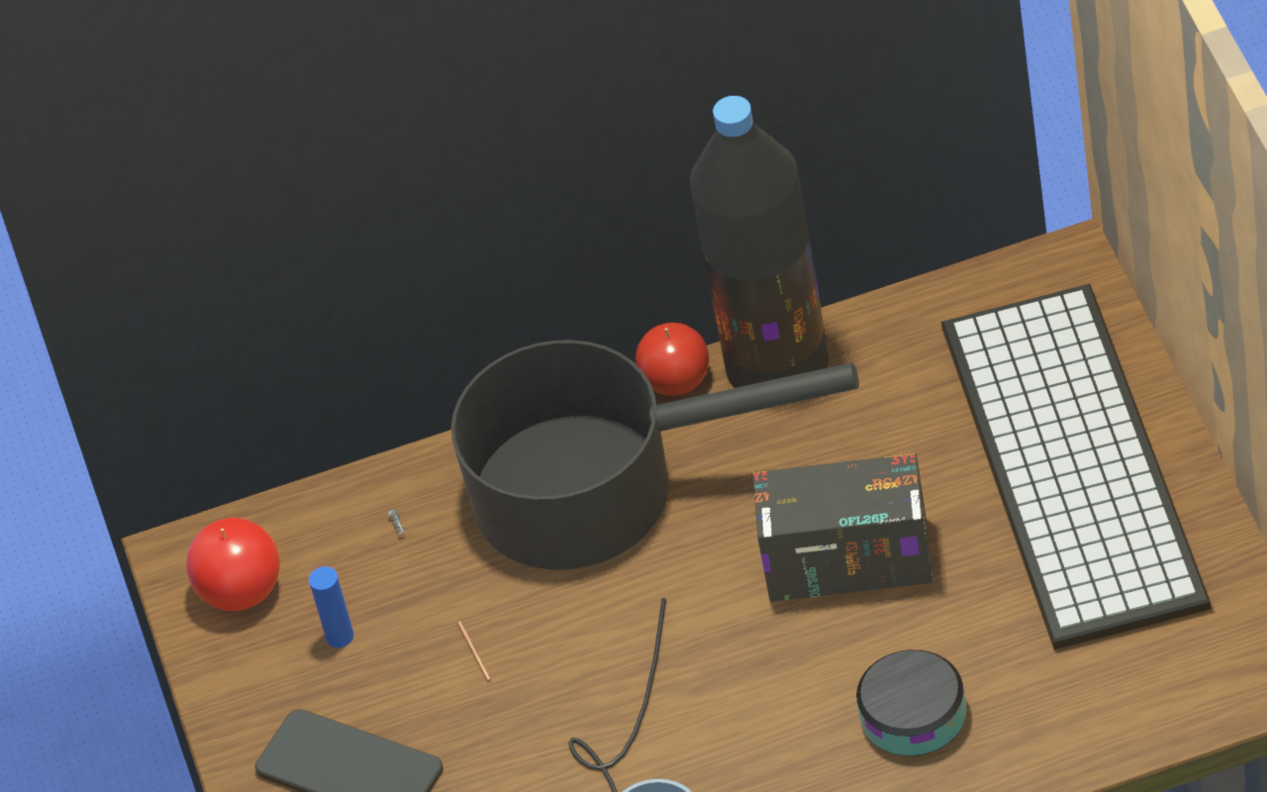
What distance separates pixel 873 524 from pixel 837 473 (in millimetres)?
61

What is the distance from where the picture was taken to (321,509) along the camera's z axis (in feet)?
14.558

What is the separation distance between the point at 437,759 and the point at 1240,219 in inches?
30.94

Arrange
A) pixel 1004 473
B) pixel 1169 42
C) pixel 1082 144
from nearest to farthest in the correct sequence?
pixel 1169 42 → pixel 1004 473 → pixel 1082 144

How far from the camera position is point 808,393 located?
430.0cm

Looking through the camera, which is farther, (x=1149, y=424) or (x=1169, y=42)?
(x=1149, y=424)

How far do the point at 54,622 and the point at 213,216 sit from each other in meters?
0.873

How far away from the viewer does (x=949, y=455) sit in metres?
4.381

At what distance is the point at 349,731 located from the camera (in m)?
4.270

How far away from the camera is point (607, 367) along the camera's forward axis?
14.435ft

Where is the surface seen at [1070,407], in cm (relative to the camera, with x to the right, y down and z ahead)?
(36.0, 0.9, 437.5)

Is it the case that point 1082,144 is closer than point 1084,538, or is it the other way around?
point 1084,538

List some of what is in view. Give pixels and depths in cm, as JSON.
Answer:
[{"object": "keyboard", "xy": [1074, 467], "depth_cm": 433.3}]

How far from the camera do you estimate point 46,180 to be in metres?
4.454

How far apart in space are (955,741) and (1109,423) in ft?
1.090

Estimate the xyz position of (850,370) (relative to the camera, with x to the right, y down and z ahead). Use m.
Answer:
(0.176, -0.020, 4.290)

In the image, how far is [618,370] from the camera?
4.393 m

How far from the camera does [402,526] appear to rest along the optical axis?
4.413m
